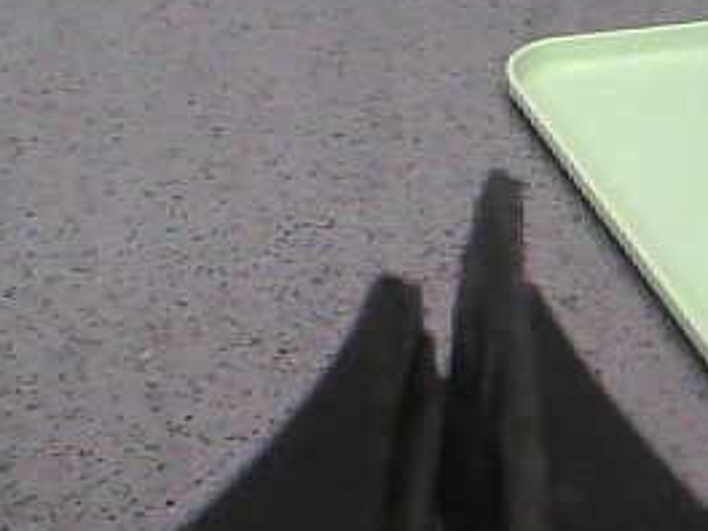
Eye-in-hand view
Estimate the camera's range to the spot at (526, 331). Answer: It's about 0.105 metres away.
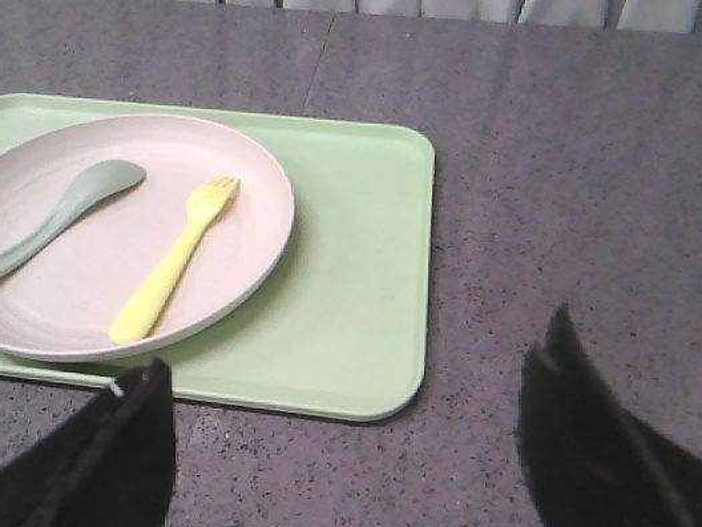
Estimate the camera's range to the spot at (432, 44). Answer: It's about 0.654 metres away.
